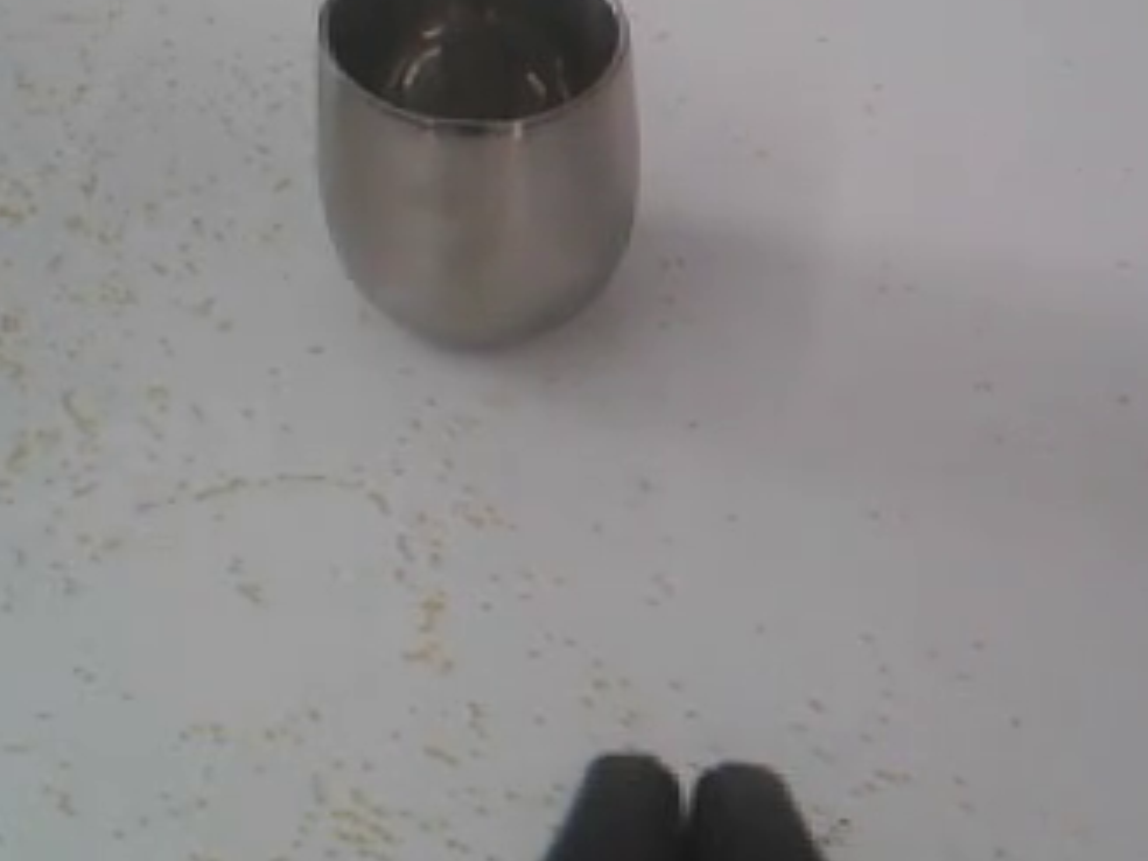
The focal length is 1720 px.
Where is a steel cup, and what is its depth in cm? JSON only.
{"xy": [474, 138], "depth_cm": 35.6}
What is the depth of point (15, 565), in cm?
36.7
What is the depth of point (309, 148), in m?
0.456
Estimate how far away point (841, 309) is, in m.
0.429
